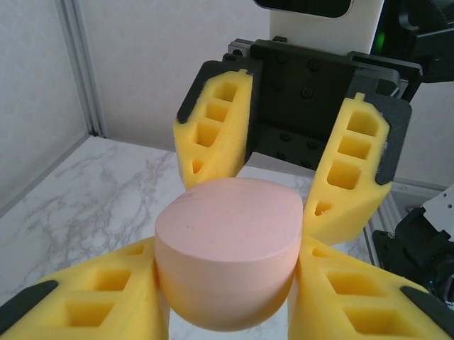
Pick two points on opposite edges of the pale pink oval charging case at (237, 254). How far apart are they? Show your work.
Physical span ≈ 3.4 cm
Edge pixels: (156, 251), (297, 257)
Apparent span = √((297 - 156)² + (257 - 251)²) = 141 px
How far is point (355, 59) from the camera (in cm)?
13.1
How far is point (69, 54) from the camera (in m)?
0.655
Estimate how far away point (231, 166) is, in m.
0.132
